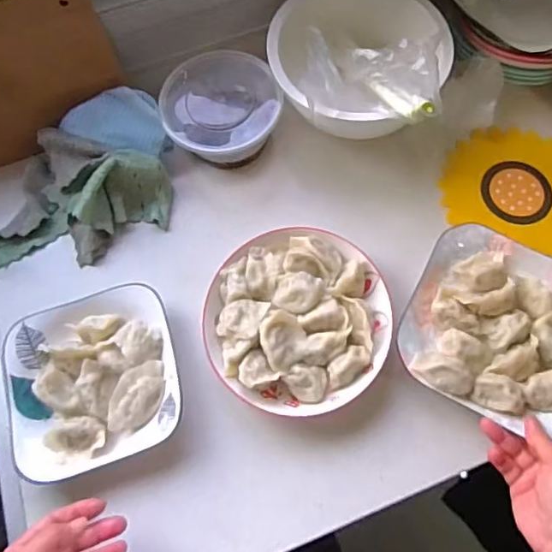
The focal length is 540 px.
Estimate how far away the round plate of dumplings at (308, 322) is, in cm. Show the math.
Opposite edges: (296, 226), (296, 418)
Real size ≈ 20.8 cm
Apparent size = 418 - 226 = 192 px
Depth = focal length · real size / apparent size = 540 · 20.8 / 192 = 58.5 cm
